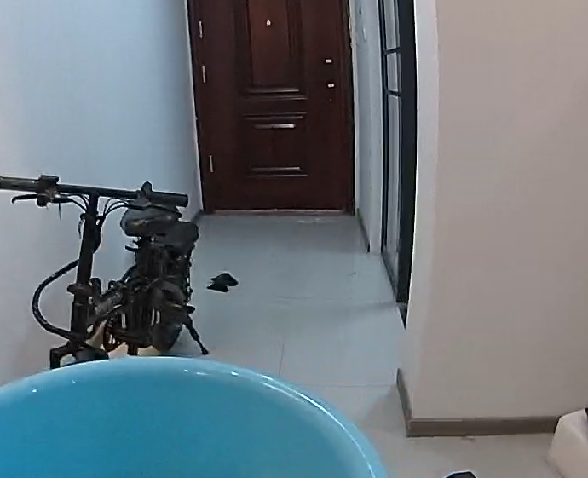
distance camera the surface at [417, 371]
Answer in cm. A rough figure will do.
approx. 148 cm

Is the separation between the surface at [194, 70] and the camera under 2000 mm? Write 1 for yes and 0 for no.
0

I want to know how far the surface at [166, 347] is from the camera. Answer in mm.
approx. 2023 mm

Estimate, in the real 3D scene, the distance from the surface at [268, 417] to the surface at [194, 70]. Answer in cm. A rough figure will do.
approx. 373 cm

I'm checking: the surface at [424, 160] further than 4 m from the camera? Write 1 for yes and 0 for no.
0

